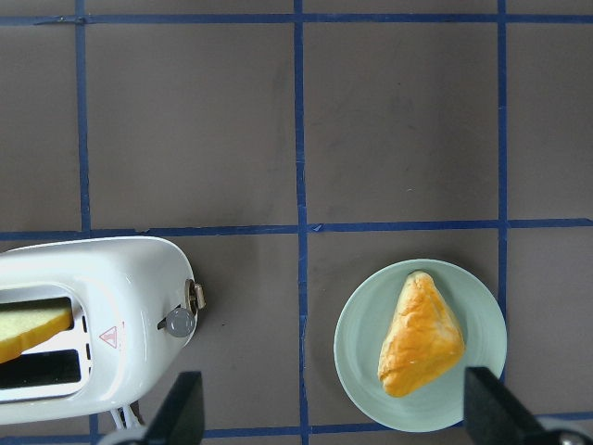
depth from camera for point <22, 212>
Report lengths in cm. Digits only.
48.0
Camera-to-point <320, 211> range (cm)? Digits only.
49.6
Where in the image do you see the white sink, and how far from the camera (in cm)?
not in frame
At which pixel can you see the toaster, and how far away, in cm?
<94, 279>, 32.8 cm
